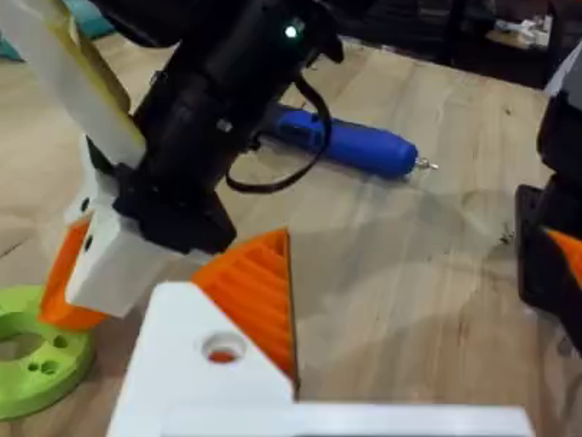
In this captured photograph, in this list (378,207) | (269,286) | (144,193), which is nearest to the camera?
(269,286)

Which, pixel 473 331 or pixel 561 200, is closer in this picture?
pixel 473 331

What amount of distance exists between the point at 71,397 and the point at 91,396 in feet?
0.036

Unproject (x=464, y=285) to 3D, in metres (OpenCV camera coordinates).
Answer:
(0.147, 0.056, 0.441)

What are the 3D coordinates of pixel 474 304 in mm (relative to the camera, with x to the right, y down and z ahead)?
(148, 69, 422)

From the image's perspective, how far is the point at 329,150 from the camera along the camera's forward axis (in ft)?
1.864

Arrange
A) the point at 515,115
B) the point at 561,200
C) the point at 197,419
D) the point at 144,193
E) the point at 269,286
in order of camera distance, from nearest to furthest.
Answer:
the point at 197,419
the point at 269,286
the point at 144,193
the point at 561,200
the point at 515,115

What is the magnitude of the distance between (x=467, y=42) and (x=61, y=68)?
7.264ft

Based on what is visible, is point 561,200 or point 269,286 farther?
point 561,200

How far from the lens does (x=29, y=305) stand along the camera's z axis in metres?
0.331

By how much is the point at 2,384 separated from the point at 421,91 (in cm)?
70.8

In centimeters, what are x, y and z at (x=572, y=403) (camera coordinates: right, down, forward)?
(19.1, 12.5, 35.4)

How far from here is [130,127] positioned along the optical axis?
239mm

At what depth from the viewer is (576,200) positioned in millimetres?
428

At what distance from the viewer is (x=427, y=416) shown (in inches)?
3.39

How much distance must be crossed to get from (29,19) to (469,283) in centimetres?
37.4

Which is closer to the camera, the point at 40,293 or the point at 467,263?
the point at 40,293

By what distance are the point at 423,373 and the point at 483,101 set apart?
586 mm

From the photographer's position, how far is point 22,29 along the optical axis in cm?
20.0

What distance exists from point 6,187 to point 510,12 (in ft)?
7.610

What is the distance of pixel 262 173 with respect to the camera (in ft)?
1.777

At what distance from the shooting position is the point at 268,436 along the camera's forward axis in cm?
8.4

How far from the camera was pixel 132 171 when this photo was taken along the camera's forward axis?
0.249 metres
